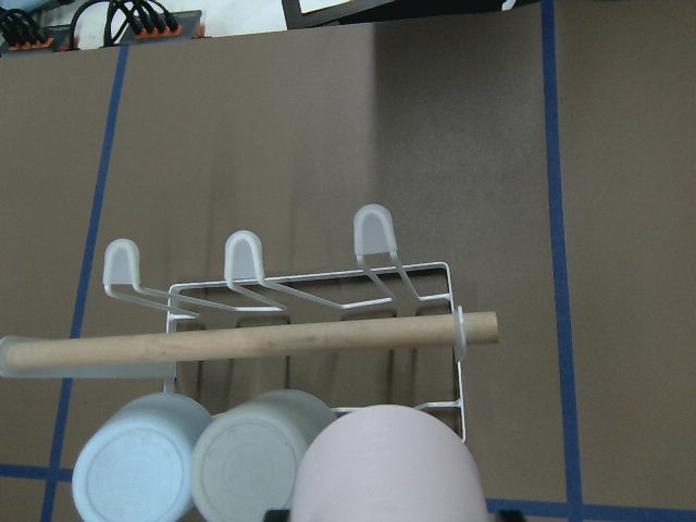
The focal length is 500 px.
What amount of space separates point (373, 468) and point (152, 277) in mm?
337

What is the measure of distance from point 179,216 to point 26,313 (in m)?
0.163

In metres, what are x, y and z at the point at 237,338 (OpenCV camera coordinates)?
(-0.050, 0.035, 0.225)

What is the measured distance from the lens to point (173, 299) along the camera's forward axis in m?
0.417

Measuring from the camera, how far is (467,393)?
36.7 cm

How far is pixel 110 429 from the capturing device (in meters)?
0.241

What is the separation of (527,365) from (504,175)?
0.149 m

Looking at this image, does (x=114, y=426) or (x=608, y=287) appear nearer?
(x=114, y=426)

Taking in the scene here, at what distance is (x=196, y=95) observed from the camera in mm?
470

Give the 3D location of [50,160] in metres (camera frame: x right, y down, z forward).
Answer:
(-0.287, -0.095, 0.482)

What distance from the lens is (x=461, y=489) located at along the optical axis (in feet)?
0.484

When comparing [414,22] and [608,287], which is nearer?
[608,287]

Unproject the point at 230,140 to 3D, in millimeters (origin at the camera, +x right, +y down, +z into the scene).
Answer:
(-107, -107, 452)

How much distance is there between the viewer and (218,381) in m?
0.401

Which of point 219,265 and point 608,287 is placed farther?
point 219,265

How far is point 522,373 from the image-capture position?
0.364 m

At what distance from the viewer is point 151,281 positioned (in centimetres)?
43.3

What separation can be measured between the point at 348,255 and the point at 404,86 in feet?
0.512

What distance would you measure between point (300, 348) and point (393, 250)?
0.211ft

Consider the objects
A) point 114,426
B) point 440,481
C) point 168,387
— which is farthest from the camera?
point 168,387

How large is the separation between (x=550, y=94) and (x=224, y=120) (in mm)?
282

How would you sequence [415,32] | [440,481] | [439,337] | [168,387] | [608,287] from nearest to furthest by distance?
[440,481]
[439,337]
[608,287]
[168,387]
[415,32]

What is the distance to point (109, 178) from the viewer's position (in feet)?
1.527
